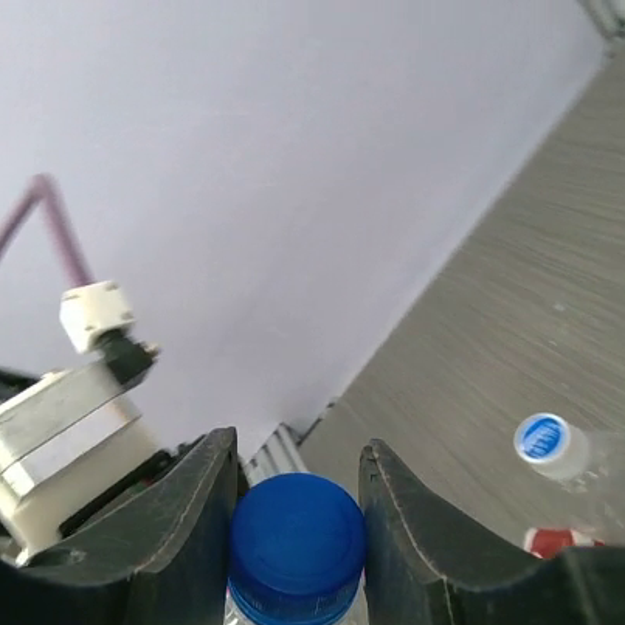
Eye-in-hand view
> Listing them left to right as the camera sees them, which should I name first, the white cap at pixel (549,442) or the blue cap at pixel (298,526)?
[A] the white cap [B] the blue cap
B
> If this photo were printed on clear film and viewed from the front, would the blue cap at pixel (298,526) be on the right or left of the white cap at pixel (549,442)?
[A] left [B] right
A
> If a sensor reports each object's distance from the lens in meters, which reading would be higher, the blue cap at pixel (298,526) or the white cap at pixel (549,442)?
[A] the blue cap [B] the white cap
B
